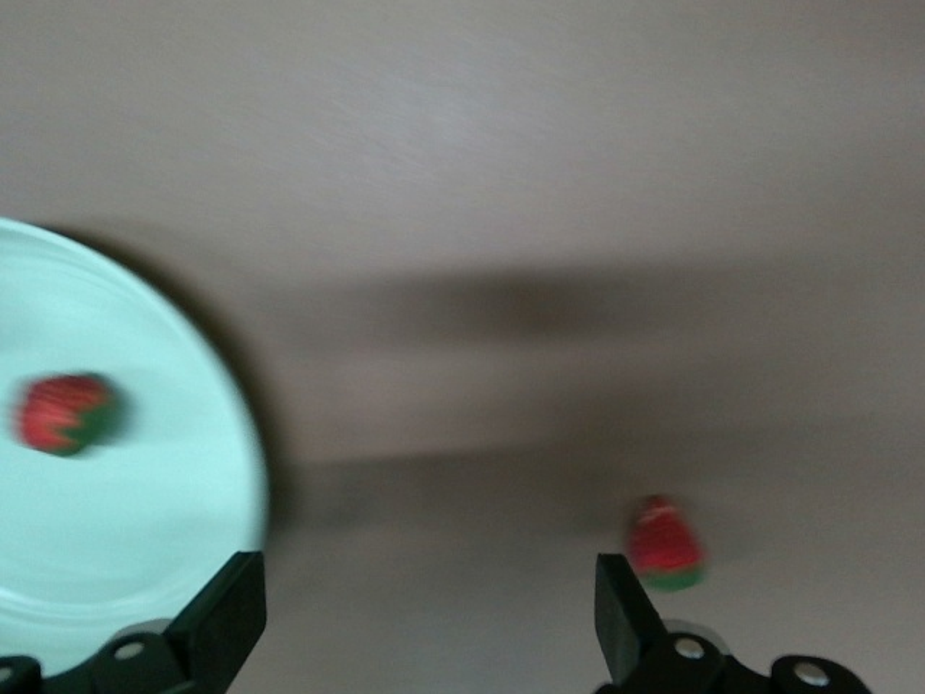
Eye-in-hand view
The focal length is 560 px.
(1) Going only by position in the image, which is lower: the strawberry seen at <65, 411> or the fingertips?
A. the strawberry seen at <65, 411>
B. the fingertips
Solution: B
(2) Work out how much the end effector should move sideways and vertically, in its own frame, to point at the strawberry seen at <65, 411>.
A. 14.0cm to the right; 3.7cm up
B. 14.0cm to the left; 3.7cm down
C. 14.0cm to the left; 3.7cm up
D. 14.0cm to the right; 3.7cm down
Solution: C
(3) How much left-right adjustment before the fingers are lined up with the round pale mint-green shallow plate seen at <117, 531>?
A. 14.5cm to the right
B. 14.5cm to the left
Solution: B
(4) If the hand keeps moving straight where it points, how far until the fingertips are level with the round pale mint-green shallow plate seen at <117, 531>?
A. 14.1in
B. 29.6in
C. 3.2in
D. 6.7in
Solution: C
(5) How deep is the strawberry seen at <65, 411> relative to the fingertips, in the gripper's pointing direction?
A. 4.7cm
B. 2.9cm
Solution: A
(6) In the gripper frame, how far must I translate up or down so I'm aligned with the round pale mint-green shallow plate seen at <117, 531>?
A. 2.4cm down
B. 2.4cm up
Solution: A
